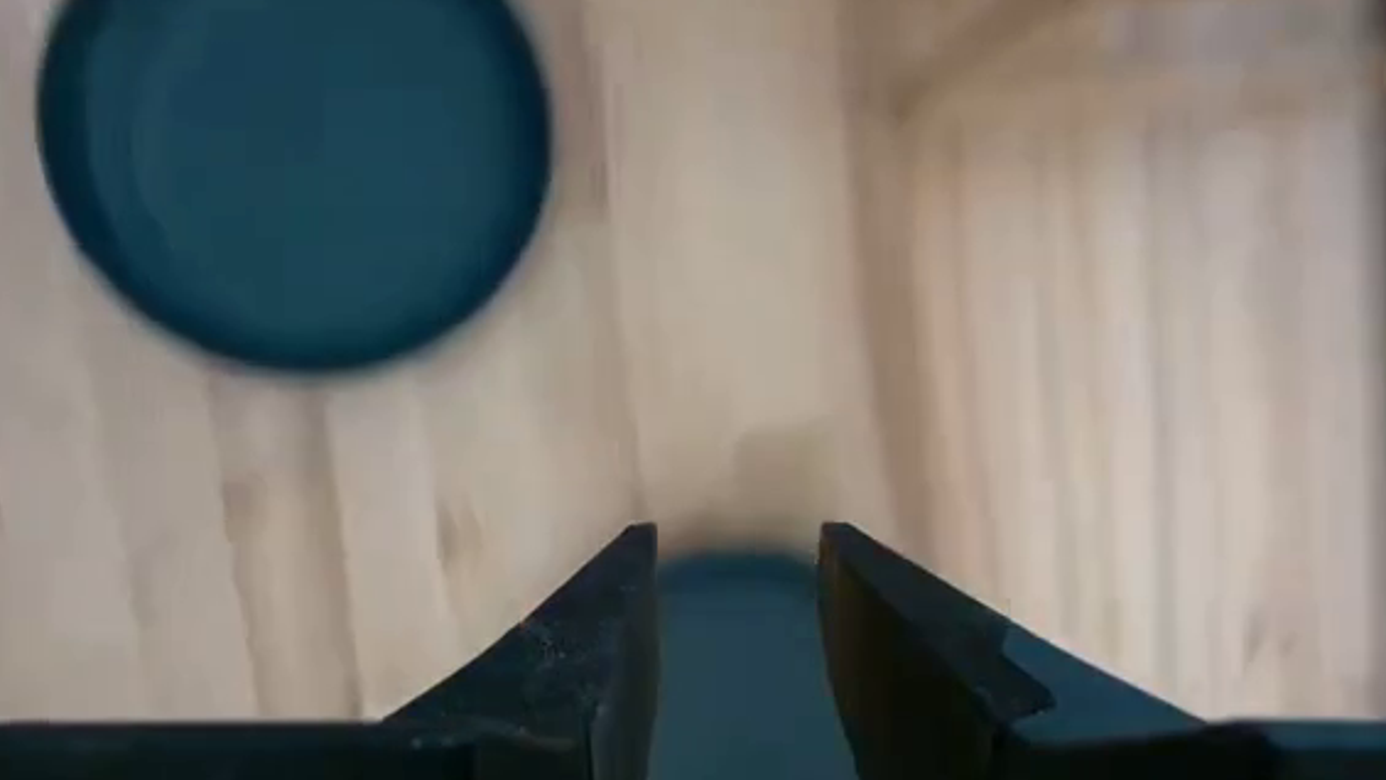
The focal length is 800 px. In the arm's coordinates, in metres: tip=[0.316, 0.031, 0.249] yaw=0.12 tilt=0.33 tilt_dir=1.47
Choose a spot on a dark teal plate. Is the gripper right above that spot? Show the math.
Dark teal plate: at (298, 121)
Where the gripper would land: (652, 437)
Offset right in the image: about -0.150 m
Offset up in the image: about 0.134 m
Image right, in the arm's axes = (cos(yaw), sin(yaw)) = (cos(0.12), sin(0.12)) = (0.993, 0.120)
Image up, in the arm's axes = (-sin(yaw), cos(yaw)) = (-0.120, 0.993)
Move = offset right * image right + offset up * image up = -0.150 * (0.993, 0.120) + 0.134 * (-0.120, 0.993) = (-0.165, 0.115) m
Goal = tip + move = (0.316, 0.031) + (-0.165, 0.115) = (0.151, 0.146) m
Length of the move = sqrt((-0.165)^2 + 0.115^2) = 0.201 m
Lined up (within 0.02 m)? 0.201 >= 0.02, so no
